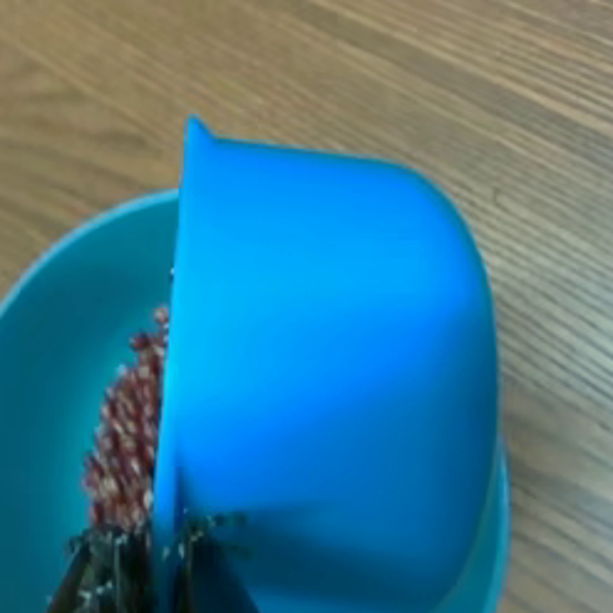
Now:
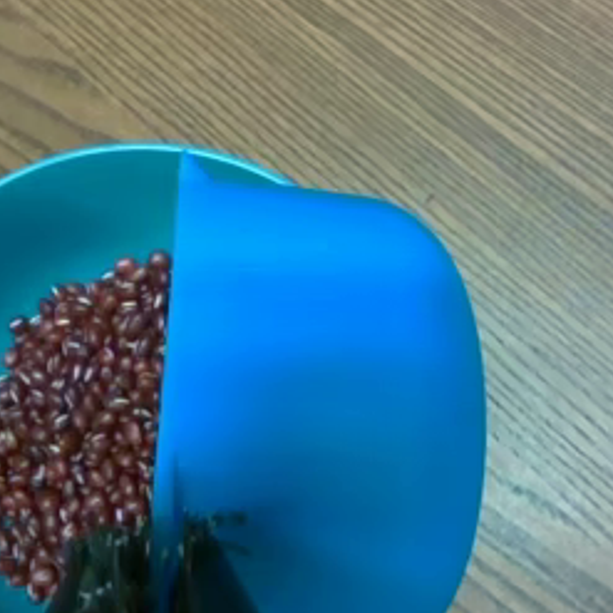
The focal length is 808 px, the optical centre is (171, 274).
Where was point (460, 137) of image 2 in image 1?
[518, 126]
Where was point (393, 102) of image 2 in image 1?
[444, 106]
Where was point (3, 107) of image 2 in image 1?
[81, 182]
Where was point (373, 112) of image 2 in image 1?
[425, 119]
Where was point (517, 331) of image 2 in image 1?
[611, 313]
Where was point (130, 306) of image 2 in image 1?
hidden
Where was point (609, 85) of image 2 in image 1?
out of view
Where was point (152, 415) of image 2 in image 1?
hidden
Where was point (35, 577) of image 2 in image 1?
out of view
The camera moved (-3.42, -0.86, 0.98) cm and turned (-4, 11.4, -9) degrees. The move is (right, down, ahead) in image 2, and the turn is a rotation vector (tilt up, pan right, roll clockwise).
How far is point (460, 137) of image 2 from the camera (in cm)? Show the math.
Match in image 1: (518, 126)
Lens distortion: small
Without the rotation = (518, 126) rotated by (4, -11.4, 9) degrees = (366, 120)
Parallax in x = 366 - 460 = -94 px
Pixels from centre = 366 - 171 = 195 px
Depth = (focal length * move right - pixels from centre * move ahead) / parallax = (808 * (-3.42) - 195 * 0.98) / (-94) = (-2763.36 - 191.1) / (-94) = -2954.46 / (-94) = 31.4 cm
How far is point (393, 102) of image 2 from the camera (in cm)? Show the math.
Match in image 1: (444, 106)
Lens distortion: small
Without the rotation = (444, 106) rotated by (4, -11.4, 9) degrees = (303, 87)
Parallax in x = 303 - 393 = -90 px
Pixels from centre = 303 - 171 = 132 px
Depth = (focal length * move right - pixels from centre * move ahead) / parallax = (808 * (-3.42) - 132 * 0.98) / (-90) = (-2763.36 - 129.36) / (-90) = -2892.72 / (-90) = 32.1 cm
